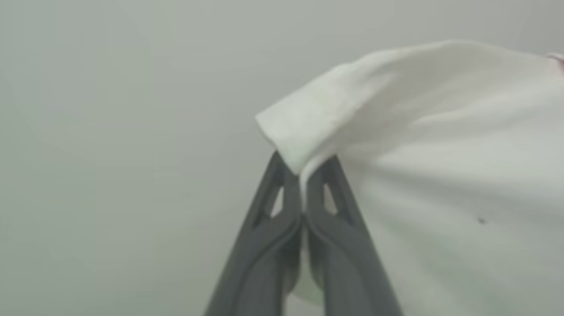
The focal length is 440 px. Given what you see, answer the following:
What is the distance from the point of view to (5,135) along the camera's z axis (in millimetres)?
477

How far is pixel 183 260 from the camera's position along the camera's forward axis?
0.528 meters

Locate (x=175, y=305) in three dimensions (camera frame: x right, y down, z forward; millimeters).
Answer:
(-126, 176, 551)

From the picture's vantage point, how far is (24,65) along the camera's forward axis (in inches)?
17.65

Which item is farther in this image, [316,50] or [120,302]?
[120,302]

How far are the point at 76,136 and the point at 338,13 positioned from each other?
0.975 feet

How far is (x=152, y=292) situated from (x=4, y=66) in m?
0.292

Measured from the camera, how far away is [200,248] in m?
0.523

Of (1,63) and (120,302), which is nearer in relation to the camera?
(1,63)

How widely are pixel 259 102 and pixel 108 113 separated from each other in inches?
6.08

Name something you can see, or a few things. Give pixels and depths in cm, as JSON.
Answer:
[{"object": "pale wall", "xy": [21, 39], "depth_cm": 43.8}]

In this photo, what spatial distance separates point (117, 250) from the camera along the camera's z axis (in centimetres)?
52.3

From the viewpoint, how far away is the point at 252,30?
1.404 ft

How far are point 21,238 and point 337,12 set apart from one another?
0.424m

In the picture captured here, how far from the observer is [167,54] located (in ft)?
1.441

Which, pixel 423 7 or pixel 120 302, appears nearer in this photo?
pixel 423 7

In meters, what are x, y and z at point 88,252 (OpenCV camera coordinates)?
(-0.217, 0.106, 0.523)

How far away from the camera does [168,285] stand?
21.24 inches
